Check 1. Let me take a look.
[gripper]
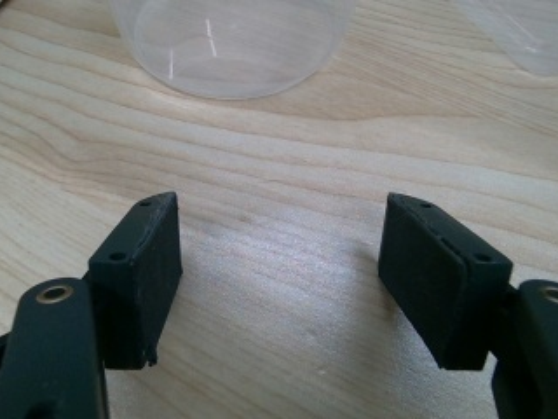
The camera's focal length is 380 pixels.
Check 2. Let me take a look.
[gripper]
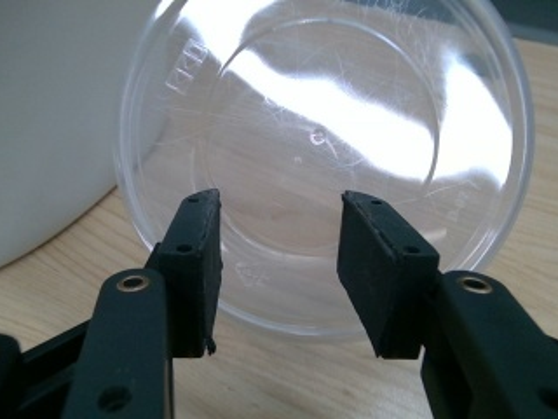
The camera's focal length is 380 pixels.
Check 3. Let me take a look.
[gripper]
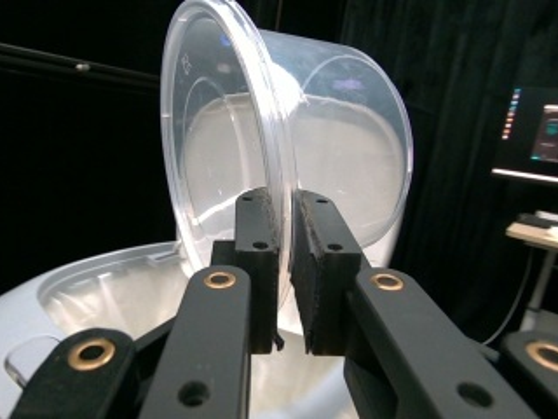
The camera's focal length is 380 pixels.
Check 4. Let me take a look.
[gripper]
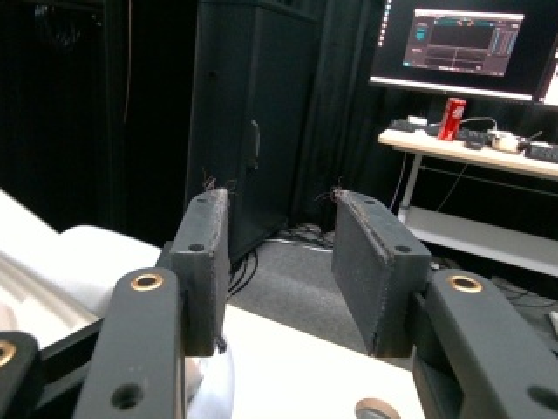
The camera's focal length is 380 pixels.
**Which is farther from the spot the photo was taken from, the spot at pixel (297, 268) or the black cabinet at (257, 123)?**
spot at pixel (297, 268)

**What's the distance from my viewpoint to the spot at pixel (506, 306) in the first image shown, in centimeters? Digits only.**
7.0

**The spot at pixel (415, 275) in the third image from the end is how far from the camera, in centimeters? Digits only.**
7.5

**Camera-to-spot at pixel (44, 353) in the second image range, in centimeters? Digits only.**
6.0

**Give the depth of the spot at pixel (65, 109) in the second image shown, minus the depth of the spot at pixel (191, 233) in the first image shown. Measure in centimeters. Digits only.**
3.2

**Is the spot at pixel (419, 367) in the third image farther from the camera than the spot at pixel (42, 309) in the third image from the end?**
No.

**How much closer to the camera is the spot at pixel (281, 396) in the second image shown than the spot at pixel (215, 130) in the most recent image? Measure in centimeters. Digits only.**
129.5

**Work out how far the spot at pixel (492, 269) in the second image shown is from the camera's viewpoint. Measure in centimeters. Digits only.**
18.1

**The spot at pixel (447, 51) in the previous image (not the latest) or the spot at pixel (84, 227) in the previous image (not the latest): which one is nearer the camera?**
spot at pixel (84, 227) in the previous image (not the latest)

